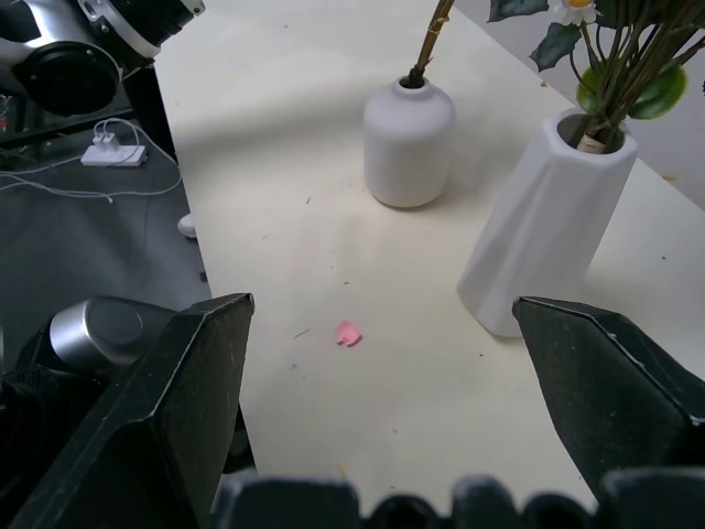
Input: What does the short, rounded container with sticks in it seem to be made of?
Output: It seems to be made of ceramic with a matte white finish.
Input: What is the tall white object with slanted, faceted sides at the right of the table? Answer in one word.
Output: Vase
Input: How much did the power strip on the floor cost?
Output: The photo doesn't show what it cost, so I can't tell.
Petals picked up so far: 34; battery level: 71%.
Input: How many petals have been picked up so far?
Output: So far, 34 petals have been picked up.
Input: From this vantage point, how far off is the spot at (53,78)?
Output: 11.7 inches
